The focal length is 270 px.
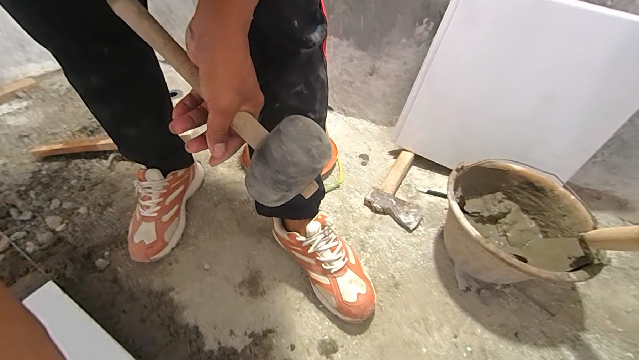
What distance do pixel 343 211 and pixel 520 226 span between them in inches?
15.30

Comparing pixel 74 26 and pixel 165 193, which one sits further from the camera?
pixel 165 193

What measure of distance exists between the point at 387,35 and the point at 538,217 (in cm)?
57.6

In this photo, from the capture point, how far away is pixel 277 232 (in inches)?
21.27

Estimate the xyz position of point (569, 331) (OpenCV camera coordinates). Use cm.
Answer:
(45.7, 27.6, 49.5)

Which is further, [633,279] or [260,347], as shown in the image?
[633,279]

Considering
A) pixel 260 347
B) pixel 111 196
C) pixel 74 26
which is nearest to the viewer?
pixel 74 26

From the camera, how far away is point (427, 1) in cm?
66.1

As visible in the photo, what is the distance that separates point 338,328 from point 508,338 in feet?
0.998

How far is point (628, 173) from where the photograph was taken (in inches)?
26.94

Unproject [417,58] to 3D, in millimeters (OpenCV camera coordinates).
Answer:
(272, -336, 752)

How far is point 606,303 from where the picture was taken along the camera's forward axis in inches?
21.26

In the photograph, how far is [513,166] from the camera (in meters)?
0.571

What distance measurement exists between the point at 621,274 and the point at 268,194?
0.784 metres

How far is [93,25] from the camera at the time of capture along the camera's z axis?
37.5 centimetres

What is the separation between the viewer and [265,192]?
30.7 centimetres

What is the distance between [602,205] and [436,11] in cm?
68.7

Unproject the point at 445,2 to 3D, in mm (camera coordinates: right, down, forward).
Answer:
(298, -420, 640)

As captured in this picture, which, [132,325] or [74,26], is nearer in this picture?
[74,26]

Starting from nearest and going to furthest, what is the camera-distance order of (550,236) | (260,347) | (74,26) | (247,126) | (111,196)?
(247,126), (74,26), (260,347), (550,236), (111,196)

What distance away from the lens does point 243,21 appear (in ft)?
0.867

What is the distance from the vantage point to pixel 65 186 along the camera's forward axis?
2.448 feet

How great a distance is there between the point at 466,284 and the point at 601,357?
0.746 ft
